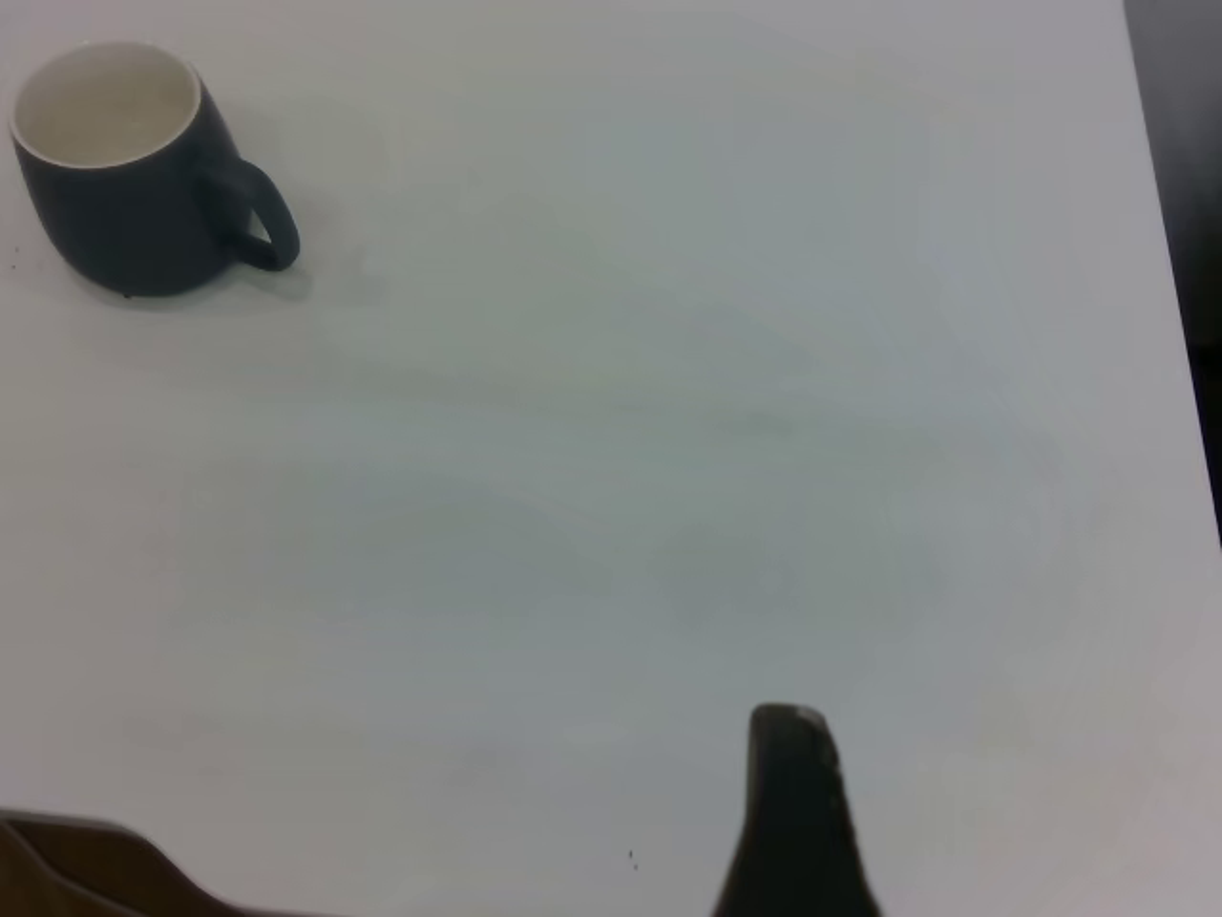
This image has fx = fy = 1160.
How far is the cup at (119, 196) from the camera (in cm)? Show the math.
Physical span ≈ 9.4 cm
Edge pixels: (54, 242), (224, 125)
Span in the image = sqrt((224 - 54)^2 + (242 - 125)^2) = 206 px
Depth = focal length * physical span / span in the image = 1160 * 9.4 / 206 = 52.9 cm
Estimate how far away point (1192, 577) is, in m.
0.51
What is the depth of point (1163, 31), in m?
0.81
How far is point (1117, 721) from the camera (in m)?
0.48
